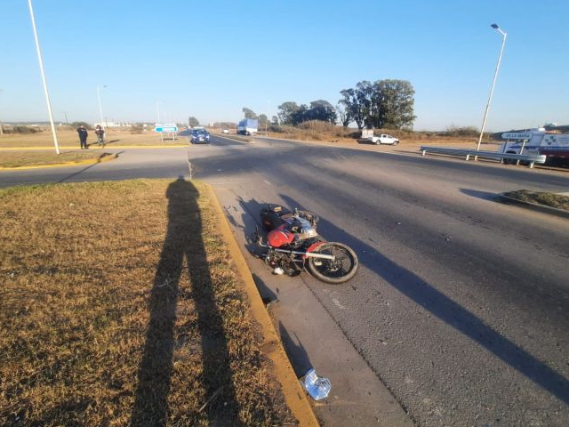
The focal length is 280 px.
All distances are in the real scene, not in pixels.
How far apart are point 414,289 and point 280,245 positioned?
2.17m

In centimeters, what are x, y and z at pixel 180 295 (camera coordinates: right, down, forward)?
(-130, 102, 360)

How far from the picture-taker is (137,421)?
2157 mm

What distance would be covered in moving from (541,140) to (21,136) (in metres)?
58.5

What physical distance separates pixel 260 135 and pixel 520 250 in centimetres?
5999

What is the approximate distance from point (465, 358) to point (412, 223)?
14.1 ft

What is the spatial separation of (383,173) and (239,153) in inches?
508

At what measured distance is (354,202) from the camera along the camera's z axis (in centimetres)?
869

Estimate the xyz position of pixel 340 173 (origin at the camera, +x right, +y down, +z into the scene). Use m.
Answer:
(2.87, -2.04, 13.84)

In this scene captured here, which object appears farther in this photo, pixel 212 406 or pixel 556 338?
pixel 556 338

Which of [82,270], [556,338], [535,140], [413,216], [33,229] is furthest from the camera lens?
[535,140]

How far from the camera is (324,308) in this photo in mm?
3808

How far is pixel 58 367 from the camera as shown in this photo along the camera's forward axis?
100 inches

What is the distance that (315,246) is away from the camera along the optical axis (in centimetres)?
445

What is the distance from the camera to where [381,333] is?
3328 millimetres

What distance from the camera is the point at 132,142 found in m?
31.4

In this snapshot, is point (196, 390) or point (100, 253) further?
point (100, 253)

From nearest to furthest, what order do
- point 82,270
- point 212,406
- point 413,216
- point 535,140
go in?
point 212,406 < point 82,270 < point 413,216 < point 535,140

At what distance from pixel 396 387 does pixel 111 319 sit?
9.84 feet

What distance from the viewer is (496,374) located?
2.78m

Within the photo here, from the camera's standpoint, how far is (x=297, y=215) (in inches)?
206

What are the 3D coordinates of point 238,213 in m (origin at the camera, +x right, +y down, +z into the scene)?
(-1.24, -0.01, 7.65)

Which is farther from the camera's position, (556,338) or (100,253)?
(100,253)
